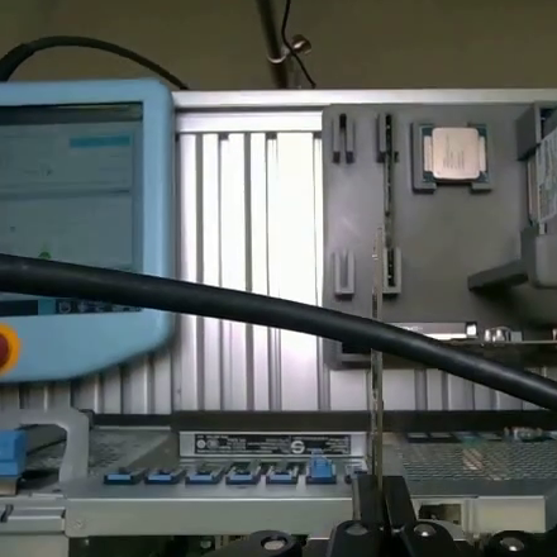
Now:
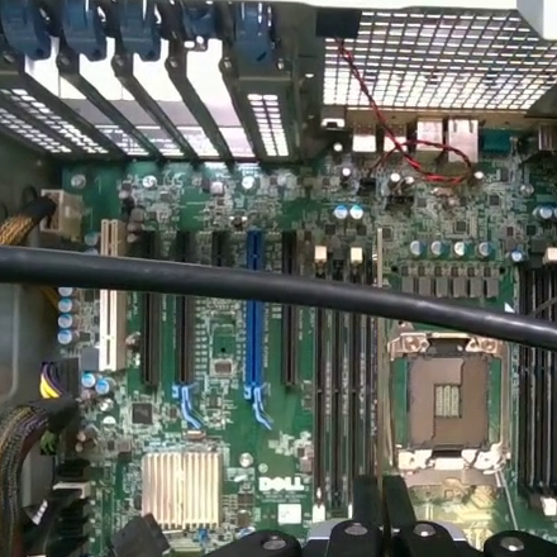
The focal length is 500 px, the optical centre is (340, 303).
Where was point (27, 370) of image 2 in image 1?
out of view
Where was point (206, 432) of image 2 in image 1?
out of view
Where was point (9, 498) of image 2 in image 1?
out of view
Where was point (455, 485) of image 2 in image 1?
out of view
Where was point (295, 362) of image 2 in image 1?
out of view
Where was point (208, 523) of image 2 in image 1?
out of view
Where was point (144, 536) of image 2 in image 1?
out of view
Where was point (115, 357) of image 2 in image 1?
out of view
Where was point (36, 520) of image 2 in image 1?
out of view
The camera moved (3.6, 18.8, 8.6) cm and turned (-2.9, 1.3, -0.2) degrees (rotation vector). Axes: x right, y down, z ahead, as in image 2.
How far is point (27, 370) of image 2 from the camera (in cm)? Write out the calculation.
Match in image 1: out of view, so can't triangulate
Estimated depth ≈ 27.3 cm
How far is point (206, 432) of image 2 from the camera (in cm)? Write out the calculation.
Match in image 1: out of view, so can't triangulate
Estimated depth ≈ 29.7 cm
